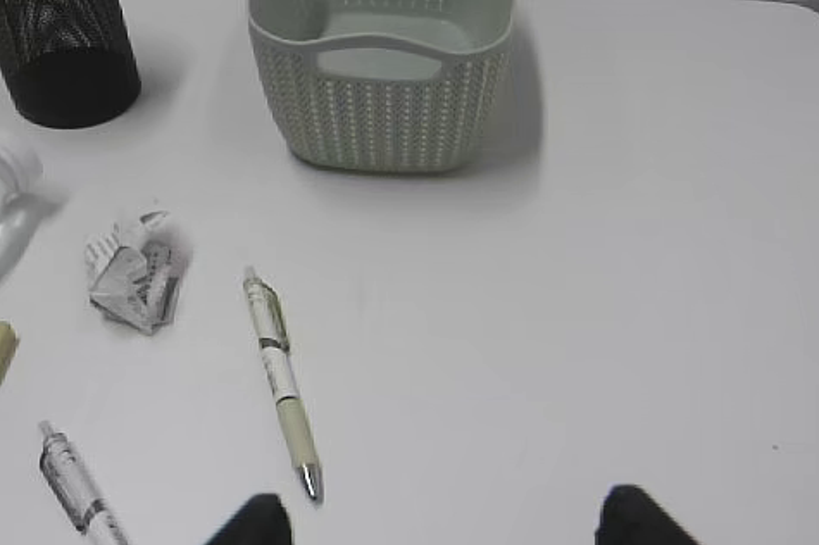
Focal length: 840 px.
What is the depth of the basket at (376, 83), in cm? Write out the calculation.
True span ≈ 12.8 cm
Opposite edges: (264, 85), (497, 85)
Apparent span = 497 − 264 = 233 px
Depth = focal length × true span / apparent span = 840 × 12.8 / 233 = 46.1 cm
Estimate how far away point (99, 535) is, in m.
0.359
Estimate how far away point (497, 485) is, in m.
0.391
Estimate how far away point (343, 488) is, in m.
0.385
